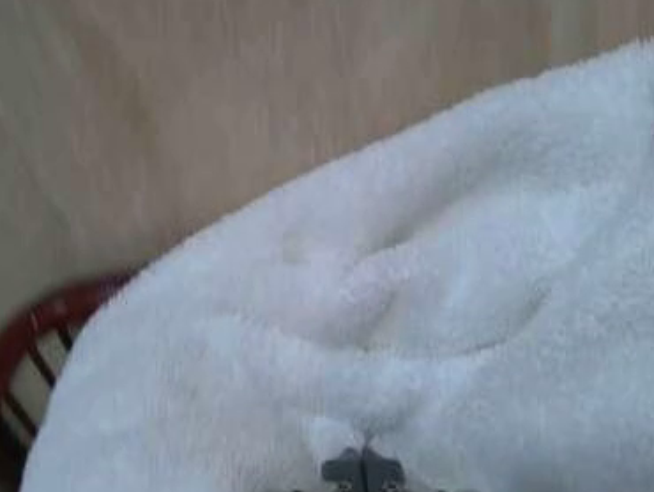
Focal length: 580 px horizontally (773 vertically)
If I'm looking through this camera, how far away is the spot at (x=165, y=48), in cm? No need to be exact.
24 cm

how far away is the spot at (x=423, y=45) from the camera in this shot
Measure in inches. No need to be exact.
9 in

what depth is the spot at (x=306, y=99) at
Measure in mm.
240 mm

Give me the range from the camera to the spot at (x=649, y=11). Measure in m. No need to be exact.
0.21 m

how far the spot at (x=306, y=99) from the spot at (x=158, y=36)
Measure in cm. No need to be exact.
6 cm

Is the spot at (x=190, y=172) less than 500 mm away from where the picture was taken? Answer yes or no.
yes

